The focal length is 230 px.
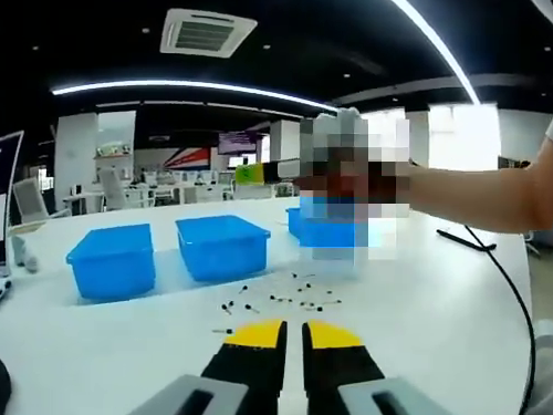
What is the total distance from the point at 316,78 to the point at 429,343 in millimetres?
4203

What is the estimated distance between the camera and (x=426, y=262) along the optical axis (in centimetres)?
33.1

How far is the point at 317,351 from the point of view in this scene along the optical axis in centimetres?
8.0

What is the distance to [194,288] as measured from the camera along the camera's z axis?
0.876 feet

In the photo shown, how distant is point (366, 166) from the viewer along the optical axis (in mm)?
276

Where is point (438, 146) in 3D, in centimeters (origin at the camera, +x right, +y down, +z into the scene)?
(327.6, -128.4, 379.5)

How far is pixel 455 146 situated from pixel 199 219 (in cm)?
491.6

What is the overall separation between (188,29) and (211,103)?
9.631ft

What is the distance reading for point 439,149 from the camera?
378.6cm

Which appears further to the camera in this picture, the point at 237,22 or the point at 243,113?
the point at 243,113

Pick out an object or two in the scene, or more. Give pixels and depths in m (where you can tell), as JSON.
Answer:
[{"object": "resistors", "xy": [228, 305], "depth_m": 0.233}, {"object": "black cable", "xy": [519, 300]}, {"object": "white table", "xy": [116, 361], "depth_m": 0.123}]

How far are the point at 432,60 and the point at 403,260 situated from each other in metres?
3.659

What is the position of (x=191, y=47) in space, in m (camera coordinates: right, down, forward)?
(-1.028, -1.913, 2.157)

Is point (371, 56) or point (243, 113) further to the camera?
point (243, 113)

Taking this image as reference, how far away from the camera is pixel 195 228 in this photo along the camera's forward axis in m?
0.426

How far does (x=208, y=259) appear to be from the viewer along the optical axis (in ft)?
0.946

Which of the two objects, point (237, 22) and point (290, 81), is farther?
point (290, 81)

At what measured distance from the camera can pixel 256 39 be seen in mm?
2365
